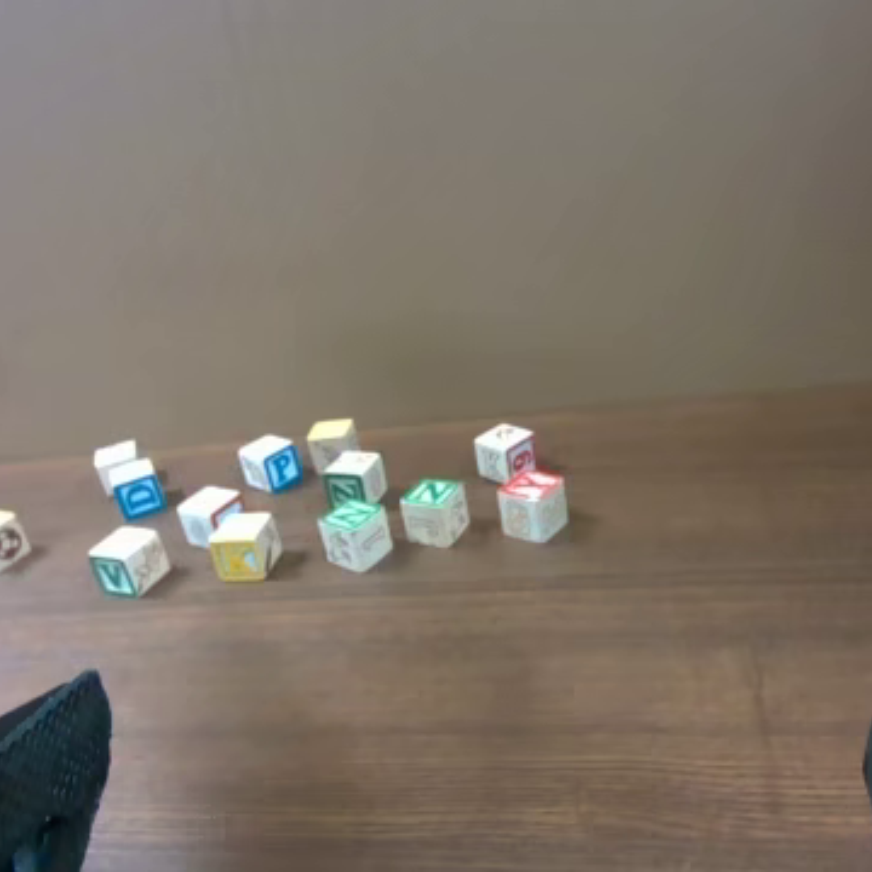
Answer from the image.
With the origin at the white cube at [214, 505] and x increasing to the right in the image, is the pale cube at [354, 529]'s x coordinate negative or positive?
positive
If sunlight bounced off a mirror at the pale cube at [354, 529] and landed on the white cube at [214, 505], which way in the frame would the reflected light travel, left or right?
left
